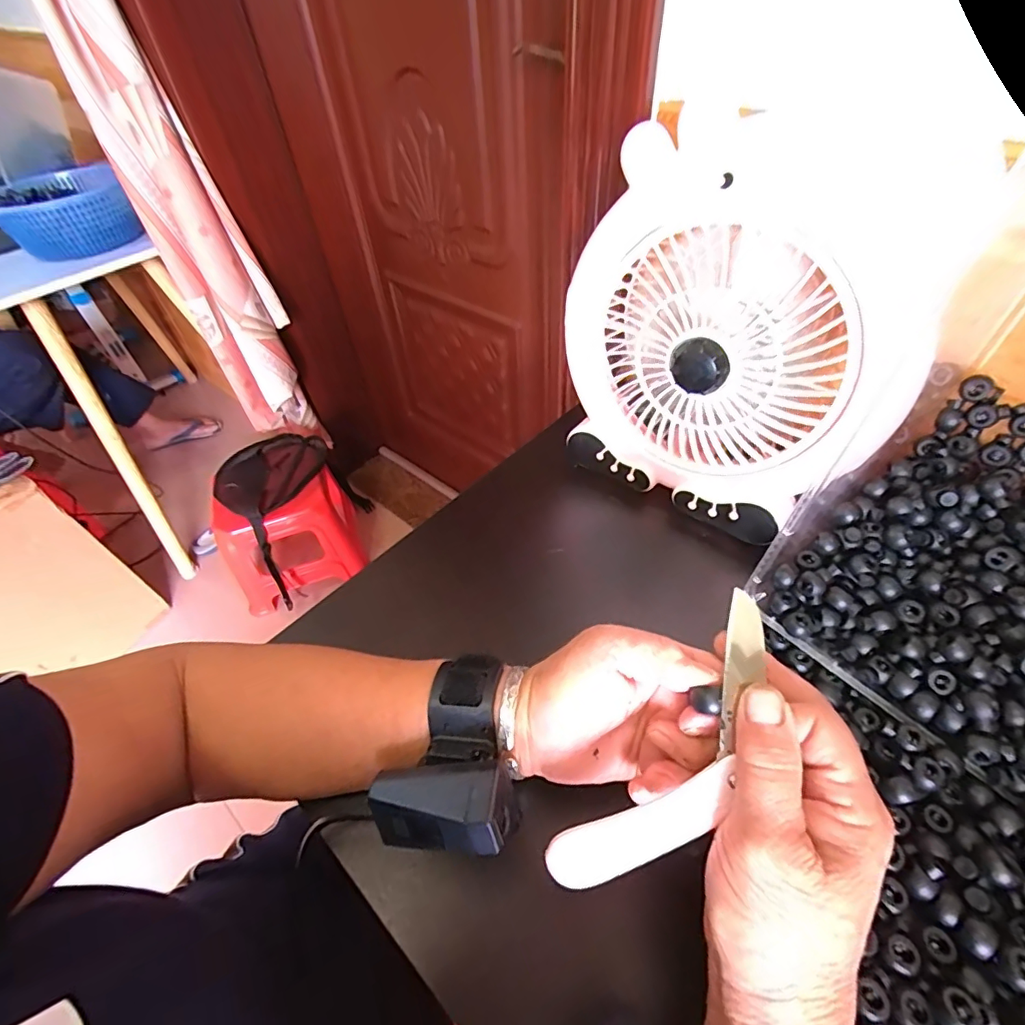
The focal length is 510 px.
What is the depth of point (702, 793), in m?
0.22
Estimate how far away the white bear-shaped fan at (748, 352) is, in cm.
36.3
